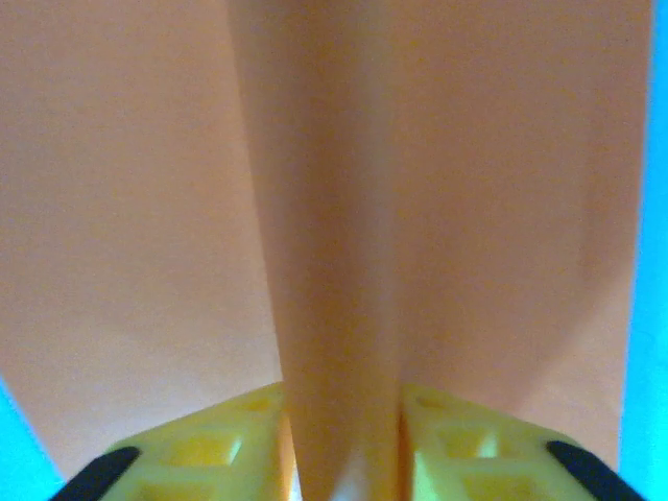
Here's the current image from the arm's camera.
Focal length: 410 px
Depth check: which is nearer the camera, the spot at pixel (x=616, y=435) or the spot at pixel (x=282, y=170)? The spot at pixel (x=282, y=170) is closer.
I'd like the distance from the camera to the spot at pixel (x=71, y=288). Somewhere near 0.087 m.
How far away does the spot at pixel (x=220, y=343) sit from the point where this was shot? The camera is 0.092 m from the spot at pixel (x=220, y=343).
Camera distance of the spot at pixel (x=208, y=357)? 0.093 m from the camera.
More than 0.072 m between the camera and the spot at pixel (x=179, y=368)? yes
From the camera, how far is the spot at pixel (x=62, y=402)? Looks like 0.098 m.
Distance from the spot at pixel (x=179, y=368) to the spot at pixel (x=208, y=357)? I get 0.008 m.
